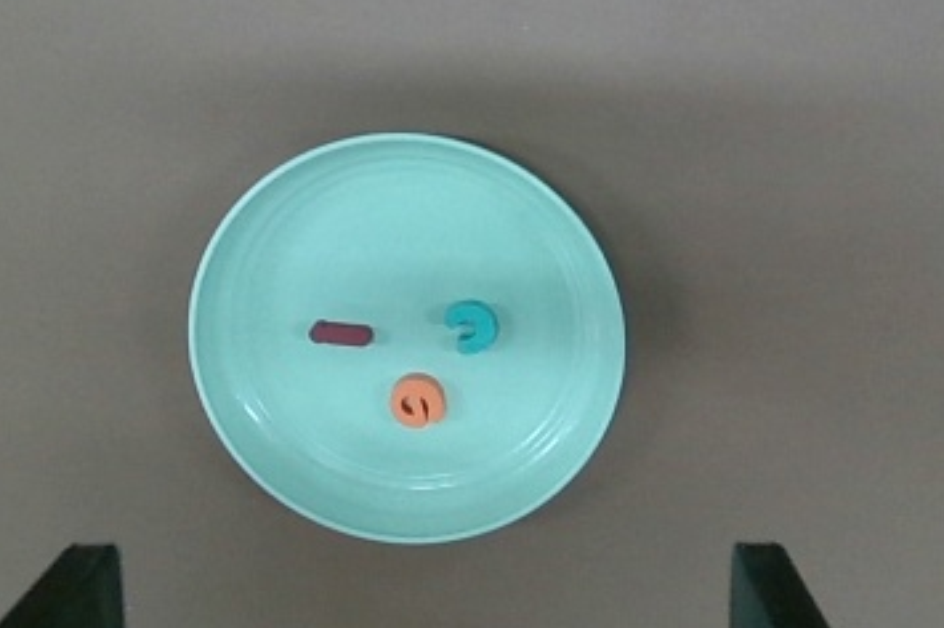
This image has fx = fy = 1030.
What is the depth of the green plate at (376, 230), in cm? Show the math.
True size ≈ 19.6 cm
Edges: (192, 337), (623, 337)
Size in pixels = 623 - 192 = 431 px
Depth = focal length * true size / size in pixels = 1030 * 19.6 / 431 = 46.8 cm
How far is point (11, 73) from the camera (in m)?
0.470
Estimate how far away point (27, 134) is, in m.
0.477
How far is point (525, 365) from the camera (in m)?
0.485
